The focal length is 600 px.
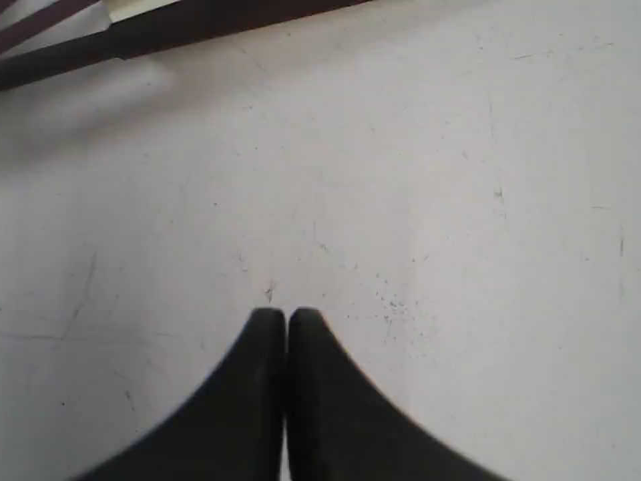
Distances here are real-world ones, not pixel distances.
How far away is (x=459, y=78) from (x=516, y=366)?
11.8 cm

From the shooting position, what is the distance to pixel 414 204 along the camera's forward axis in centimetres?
24.7

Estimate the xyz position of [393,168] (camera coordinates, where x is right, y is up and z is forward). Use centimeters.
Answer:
(3.0, 3.0, 24.7)

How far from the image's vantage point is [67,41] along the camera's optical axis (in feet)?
0.769

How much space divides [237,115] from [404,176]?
0.242ft

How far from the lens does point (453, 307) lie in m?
0.247

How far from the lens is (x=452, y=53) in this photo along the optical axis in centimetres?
24.7

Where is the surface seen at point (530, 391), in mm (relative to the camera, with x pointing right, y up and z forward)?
(83, -60, 247)

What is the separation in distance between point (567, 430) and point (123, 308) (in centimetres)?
18.6

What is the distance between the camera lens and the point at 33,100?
0.808ft

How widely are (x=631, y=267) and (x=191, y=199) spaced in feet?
0.588

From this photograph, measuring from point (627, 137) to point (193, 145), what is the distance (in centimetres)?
17.5

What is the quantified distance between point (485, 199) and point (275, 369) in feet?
0.578

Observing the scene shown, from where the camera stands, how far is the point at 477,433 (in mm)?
246

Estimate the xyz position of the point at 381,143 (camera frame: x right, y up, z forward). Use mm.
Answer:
(25, 40, 247)

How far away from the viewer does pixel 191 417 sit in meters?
0.075

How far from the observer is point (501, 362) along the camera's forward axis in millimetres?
247

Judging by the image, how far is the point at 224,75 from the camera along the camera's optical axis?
247 mm
